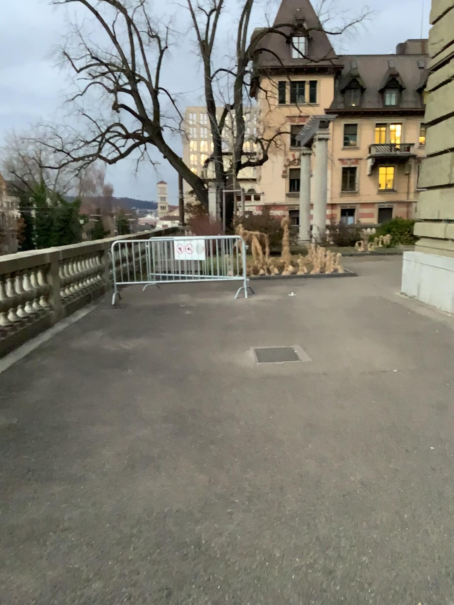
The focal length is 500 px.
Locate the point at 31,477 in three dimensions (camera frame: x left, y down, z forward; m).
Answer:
(1.16, 1.08, 2.98)

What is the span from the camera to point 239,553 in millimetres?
2221

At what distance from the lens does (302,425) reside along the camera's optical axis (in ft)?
11.6

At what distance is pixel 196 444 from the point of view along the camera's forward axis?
3.33 m

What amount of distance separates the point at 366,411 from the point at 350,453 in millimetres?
724

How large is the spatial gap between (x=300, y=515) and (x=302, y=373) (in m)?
2.30

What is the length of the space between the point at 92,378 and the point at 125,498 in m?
2.29

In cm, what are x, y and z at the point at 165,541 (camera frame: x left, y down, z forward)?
(28, 114, 233)

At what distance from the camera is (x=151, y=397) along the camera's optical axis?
4277 millimetres

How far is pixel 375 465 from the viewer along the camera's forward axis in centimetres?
292

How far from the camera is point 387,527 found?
7.72 feet

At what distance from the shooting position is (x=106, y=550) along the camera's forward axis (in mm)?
2279

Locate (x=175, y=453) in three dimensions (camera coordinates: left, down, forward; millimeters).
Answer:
(325, 1007, 3201)

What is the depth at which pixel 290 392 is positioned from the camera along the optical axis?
13.9 ft

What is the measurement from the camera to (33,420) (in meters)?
3.85

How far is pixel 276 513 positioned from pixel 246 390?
189 cm
